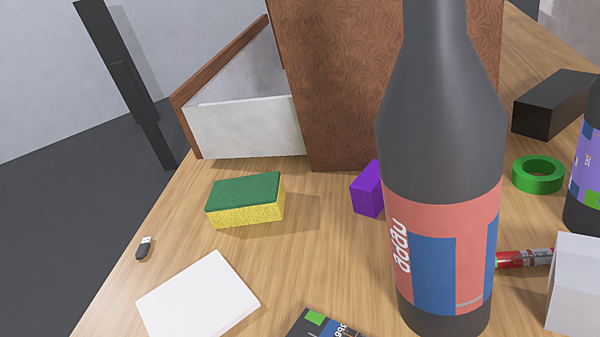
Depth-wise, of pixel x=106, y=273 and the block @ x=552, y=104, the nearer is the block @ x=552, y=104.
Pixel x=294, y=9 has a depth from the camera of 41.2 centimeters.
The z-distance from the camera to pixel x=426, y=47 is 19.3 centimeters.
